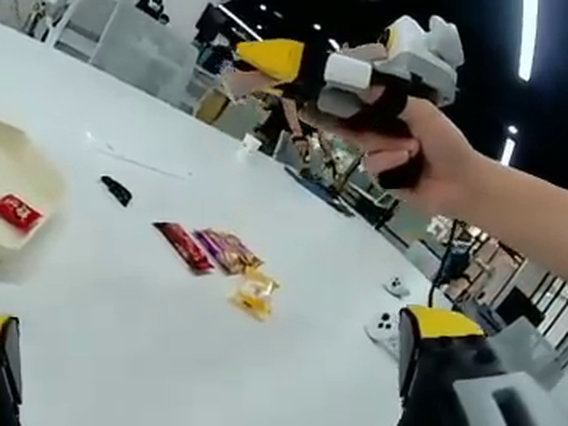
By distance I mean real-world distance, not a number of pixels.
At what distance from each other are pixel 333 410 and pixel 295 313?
0.17 meters

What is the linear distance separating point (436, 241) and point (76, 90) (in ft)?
20.14

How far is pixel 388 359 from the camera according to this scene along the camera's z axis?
1.852 feet

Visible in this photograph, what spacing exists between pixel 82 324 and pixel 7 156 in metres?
0.21

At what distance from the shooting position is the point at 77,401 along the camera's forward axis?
0.17 meters

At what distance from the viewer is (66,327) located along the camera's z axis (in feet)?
0.67

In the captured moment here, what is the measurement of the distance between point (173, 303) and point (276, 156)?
1.54m

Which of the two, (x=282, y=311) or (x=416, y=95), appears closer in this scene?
(x=416, y=95)

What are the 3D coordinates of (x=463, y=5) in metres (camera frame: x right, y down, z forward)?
(2.067, -2.001, 2.725)

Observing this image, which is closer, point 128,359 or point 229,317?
point 128,359

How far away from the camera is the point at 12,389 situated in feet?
0.19

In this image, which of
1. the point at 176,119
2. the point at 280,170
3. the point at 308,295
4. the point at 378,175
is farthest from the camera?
the point at 280,170

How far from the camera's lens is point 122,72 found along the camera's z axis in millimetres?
1008

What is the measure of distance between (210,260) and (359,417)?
0.29 m

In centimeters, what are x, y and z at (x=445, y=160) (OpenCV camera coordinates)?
(12.9, -3.5, 24.2)

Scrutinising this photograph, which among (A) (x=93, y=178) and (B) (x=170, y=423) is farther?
(A) (x=93, y=178)

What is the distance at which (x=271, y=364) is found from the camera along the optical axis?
349 millimetres

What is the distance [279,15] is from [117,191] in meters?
5.63

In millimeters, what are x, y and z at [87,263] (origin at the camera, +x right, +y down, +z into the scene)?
(-178, 53, 273)

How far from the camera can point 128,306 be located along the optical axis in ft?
0.89

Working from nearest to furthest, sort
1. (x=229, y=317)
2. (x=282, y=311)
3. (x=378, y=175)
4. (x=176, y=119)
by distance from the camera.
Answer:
(x=378, y=175) < (x=229, y=317) < (x=282, y=311) < (x=176, y=119)

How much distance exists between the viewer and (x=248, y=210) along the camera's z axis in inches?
29.44

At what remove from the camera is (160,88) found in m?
1.18
